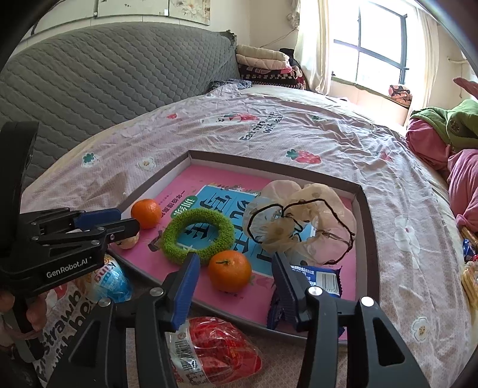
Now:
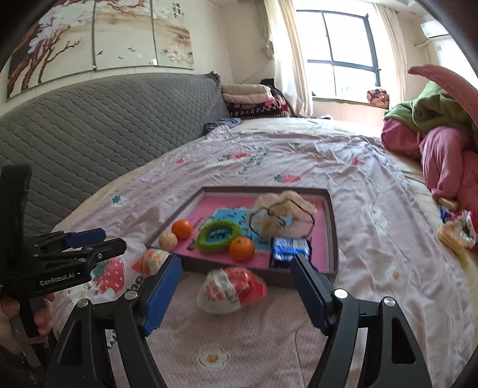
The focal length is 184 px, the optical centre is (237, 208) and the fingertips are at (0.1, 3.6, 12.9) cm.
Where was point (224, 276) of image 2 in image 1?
[189, 347]
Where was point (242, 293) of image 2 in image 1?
[219, 378]
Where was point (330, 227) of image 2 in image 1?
[363, 247]
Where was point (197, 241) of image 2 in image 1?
[163, 237]
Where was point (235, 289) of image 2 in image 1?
[207, 375]
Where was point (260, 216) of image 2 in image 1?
[268, 216]
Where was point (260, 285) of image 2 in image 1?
[252, 355]
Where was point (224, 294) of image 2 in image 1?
[186, 379]
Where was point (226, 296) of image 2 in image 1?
[190, 381]
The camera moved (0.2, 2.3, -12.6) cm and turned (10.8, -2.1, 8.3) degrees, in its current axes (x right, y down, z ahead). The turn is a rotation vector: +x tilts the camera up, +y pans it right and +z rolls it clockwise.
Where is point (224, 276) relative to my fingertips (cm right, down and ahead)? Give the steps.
Match in image 1: (189, 347)
Lens distortion: too large to triangulate
Estimated depth: about 19.1 cm
Right of the camera: about -1.4 cm
Down from the camera: about 7.4 cm
From the fingertips = (right, down, depth) - fingertips = (-1.4, 7.4, 19.1) - (0.1, 3.6, 12.9) = (-1.5, 3.8, 6.2) cm
Between the fingers? no
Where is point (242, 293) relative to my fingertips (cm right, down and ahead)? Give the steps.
Match in image 1: (219, 378)
Lens distortion: too large to triangulate
Estimated depth: about 18.1 cm
Right of the camera: about 0.5 cm
Down from the camera: about 9.0 cm
From the fingertips = (right, down, depth) - fingertips = (0.5, 9.0, 18.1) - (0.1, 3.6, 12.9) = (0.4, 5.4, 5.2) cm
Between the fingers? no
